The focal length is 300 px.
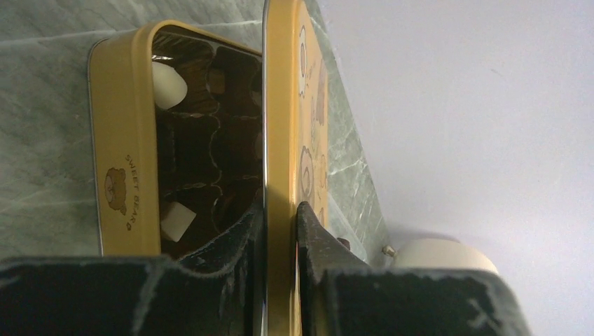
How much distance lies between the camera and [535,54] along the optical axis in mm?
361

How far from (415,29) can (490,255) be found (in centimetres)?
55.9

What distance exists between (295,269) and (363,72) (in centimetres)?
41.0

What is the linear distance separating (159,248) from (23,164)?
0.081 m

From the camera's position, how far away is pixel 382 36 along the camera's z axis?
0.415 metres

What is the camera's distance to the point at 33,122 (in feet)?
0.506

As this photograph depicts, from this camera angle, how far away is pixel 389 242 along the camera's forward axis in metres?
0.784

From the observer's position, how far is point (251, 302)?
0.083m

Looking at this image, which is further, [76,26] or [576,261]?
[576,261]

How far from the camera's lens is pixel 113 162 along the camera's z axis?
0.540ft

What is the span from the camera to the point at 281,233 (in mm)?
118

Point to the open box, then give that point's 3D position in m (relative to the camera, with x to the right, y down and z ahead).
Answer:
(119, 140), at (-0.094, -0.016, 0.160)

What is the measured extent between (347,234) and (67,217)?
16.73 inches

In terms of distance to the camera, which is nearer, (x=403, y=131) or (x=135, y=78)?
(x=135, y=78)

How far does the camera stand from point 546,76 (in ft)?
1.228

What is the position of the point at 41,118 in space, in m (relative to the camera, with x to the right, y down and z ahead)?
(-0.133, -0.027, 0.157)

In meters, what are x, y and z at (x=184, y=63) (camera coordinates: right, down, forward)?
(-0.068, -0.065, 0.184)

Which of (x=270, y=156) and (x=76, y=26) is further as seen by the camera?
(x=76, y=26)
